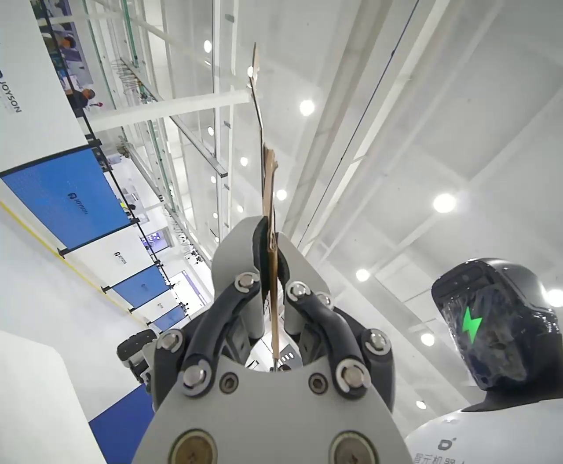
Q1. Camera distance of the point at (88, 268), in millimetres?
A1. Somewhere near 3253 mm.

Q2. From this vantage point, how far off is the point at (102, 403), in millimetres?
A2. 1853 mm or so.

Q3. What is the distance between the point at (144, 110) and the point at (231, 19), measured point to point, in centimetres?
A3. That's roughly 210.7 cm.

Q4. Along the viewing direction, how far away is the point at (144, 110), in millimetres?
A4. About 2471 mm.

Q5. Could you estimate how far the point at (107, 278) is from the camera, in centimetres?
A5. 364.7 cm or so.

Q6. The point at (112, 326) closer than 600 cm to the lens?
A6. yes

